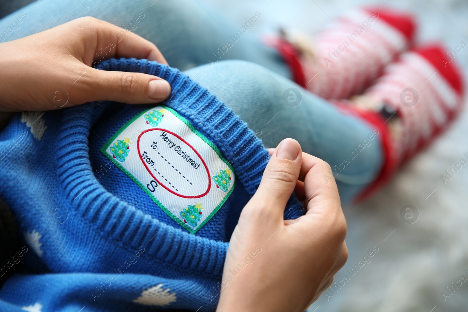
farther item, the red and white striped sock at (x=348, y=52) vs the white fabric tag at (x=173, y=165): The red and white striped sock
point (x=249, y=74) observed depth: 33 cm
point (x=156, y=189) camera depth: 27 cm
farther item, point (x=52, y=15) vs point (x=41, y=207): Point (x=52, y=15)
